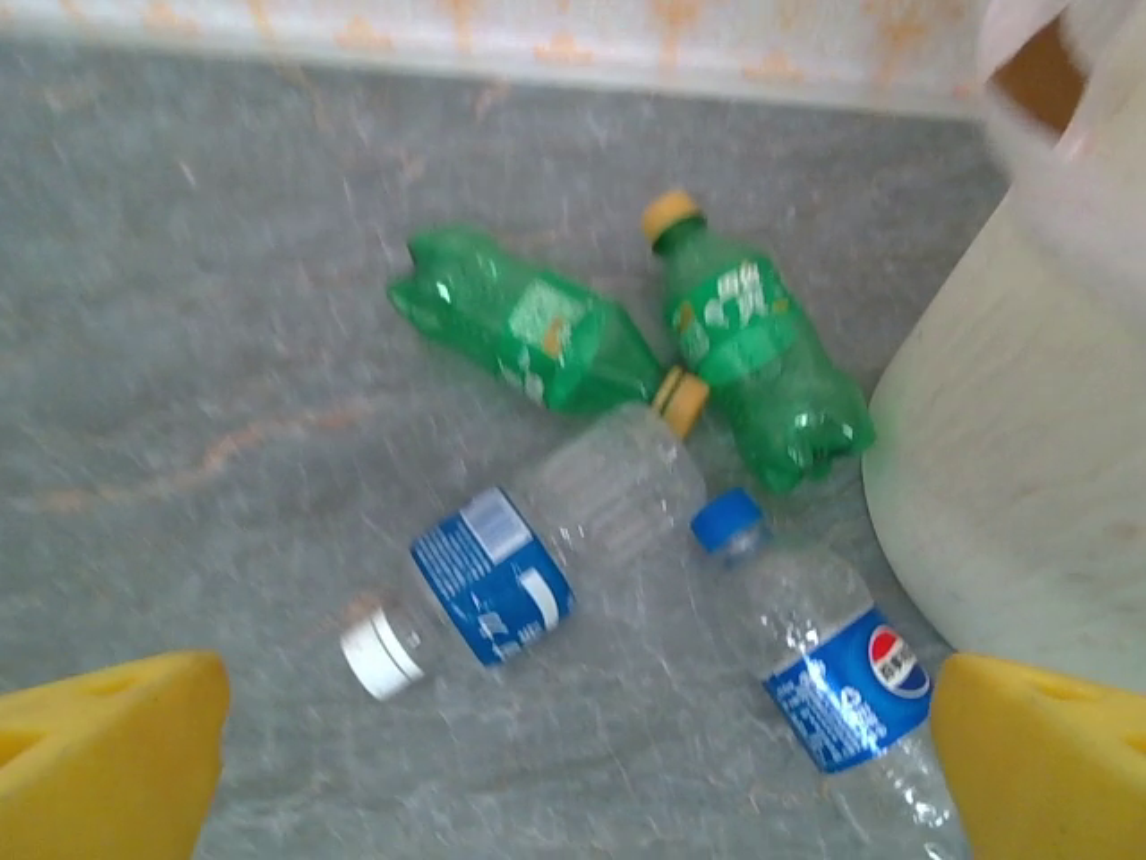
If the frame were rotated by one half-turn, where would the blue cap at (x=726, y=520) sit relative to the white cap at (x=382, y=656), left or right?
left
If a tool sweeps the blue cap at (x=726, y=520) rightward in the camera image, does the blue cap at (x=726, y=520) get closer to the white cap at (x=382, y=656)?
no
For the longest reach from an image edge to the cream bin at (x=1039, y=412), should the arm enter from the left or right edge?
left
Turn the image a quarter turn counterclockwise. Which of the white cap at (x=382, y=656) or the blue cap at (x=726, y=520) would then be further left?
the blue cap
